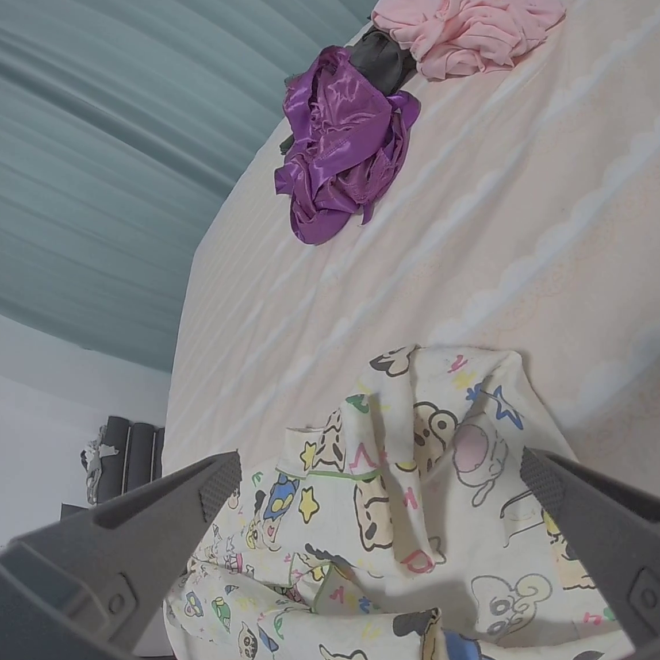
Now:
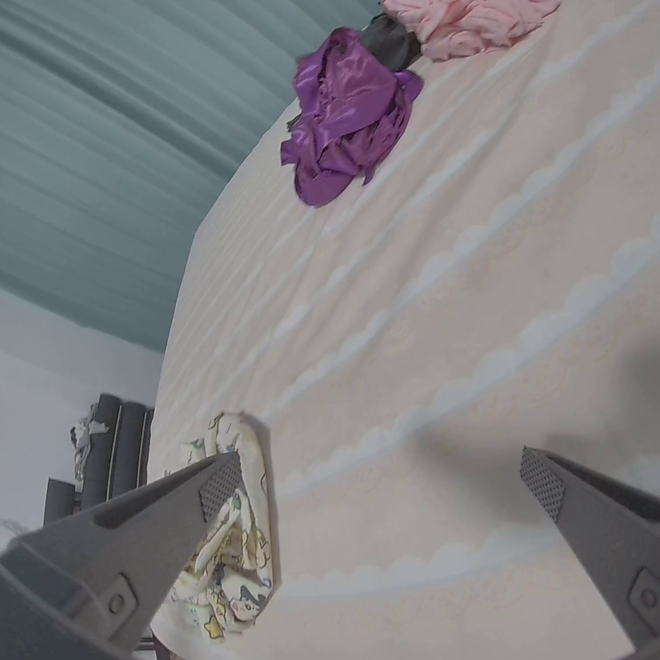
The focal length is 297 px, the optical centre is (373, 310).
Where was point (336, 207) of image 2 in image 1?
[336, 247]
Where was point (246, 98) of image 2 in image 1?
[238, 114]
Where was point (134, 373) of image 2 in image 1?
[141, 394]
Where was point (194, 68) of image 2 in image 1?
[183, 86]
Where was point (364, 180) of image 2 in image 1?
[363, 219]
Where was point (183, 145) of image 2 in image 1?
[177, 165]
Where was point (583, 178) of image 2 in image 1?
[602, 241]
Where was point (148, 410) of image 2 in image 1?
[157, 431]
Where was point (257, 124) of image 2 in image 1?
[251, 139]
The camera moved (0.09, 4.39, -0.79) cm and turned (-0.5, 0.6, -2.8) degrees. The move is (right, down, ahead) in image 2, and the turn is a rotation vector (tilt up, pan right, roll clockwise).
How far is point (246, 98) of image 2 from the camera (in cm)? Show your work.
In image 1: (238, 114)
Lens distortion: too large to triangulate
Estimated depth ≈ 115.6 cm
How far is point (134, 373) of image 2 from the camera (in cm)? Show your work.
In image 1: (141, 394)
Lens distortion: too large to triangulate
Estimated depth ≈ 177.9 cm
